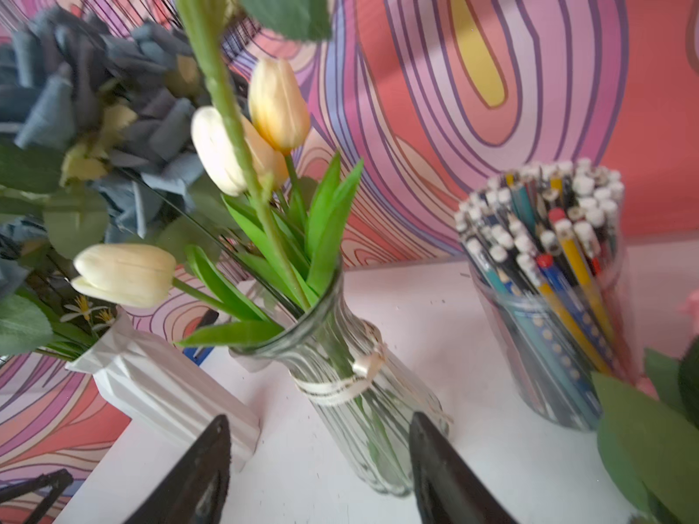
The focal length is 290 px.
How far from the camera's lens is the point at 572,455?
0.249m

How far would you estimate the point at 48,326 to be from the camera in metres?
0.182

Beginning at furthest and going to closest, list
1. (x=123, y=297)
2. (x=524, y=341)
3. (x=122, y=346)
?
(x=122, y=346), (x=524, y=341), (x=123, y=297)

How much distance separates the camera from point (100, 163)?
0.146 metres

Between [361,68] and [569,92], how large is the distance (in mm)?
231

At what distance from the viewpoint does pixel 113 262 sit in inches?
5.39

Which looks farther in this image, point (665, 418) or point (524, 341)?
point (524, 341)

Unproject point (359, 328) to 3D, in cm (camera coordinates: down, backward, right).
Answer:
(4.8, -23.0, 0.6)

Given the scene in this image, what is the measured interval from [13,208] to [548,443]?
1.351 ft

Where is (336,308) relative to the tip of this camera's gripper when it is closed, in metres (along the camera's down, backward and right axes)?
(-0.022, -0.098, -0.001)

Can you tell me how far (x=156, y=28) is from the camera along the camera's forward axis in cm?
18.0

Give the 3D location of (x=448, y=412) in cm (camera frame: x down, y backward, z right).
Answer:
(14.6, -31.6, 10.0)

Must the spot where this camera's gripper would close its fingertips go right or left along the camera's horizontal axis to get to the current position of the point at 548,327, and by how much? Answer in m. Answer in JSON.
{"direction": "right", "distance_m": 0.136}

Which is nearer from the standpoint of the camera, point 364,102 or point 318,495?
point 318,495

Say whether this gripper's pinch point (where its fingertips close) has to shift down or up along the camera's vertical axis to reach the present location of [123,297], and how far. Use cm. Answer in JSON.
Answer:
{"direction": "up", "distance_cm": 3.3}

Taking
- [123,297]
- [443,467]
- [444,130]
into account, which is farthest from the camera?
[444,130]

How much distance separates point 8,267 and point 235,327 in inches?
7.19

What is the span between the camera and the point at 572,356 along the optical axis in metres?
0.213

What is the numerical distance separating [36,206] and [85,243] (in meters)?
0.032

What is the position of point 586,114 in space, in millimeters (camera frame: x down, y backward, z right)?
(-141, -326, 241)

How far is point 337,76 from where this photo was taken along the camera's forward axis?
406 mm

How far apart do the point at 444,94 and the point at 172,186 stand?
1.092ft

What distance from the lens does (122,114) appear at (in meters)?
0.149

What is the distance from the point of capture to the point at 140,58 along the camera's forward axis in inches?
6.80

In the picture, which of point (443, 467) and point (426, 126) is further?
point (426, 126)

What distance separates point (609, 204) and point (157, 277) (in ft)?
0.781

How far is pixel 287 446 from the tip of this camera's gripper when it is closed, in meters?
0.342
